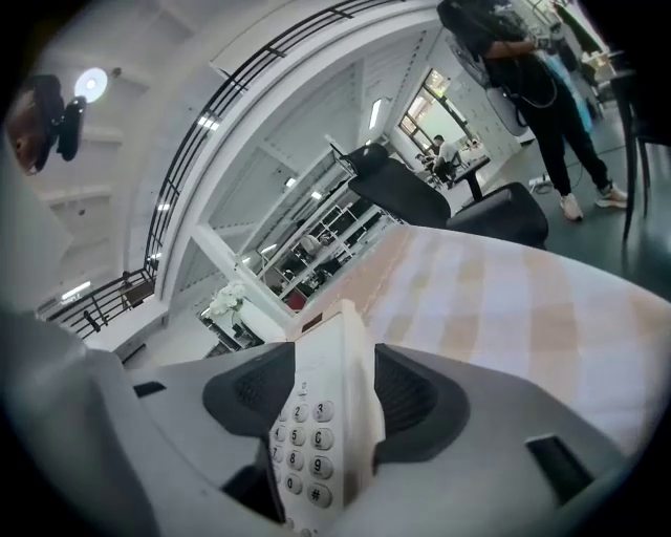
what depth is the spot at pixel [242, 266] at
Roughly 2073 mm
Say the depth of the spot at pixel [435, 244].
Roughly 224 mm
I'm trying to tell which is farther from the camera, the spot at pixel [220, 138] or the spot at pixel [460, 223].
The spot at pixel [220, 138]
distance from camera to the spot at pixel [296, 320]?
Roughly 551 mm
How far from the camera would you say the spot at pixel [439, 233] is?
Roughly 236 mm
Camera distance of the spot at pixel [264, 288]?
Roughly 2150 mm
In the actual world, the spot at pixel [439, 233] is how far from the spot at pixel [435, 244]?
Roughly 31 mm
